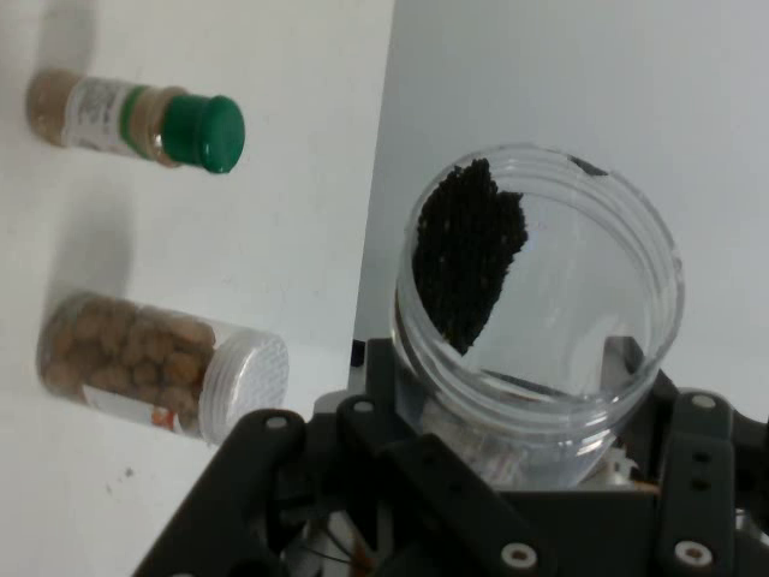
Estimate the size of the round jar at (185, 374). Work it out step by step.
Real span ≈ 13.2 cm
Opposite edges: (40, 340), (282, 398)
Span in the image = √((282 − 40)² + (398 − 340)²) = 249 px
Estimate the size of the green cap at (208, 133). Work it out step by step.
Real span ≈ 3.8 cm
Opposite edges: (161, 130), (244, 136)
Span in the image = √((244 − 161)² + (136 − 130)²) = 83 px
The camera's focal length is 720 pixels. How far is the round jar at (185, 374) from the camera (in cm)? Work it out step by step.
Distance from the camera = focal length × real span / span in the image = 720 × 13.2 / 249 = 38.2 cm
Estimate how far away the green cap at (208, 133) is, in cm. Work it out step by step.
Distance from the camera = focal length × real span / span in the image = 720 × 3.8 / 83 = 33.0 cm
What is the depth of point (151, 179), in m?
0.453
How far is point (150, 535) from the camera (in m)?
0.530
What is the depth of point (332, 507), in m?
0.142
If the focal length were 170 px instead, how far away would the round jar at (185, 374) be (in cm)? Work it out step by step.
Distance from the camera = focal length × real span / span in the image = 170 × 13.2 / 249 = 9.0 cm
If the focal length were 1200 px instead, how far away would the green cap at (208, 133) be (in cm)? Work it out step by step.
Distance from the camera = focal length × real span / span in the image = 1200 × 3.8 / 83 = 54.9 cm
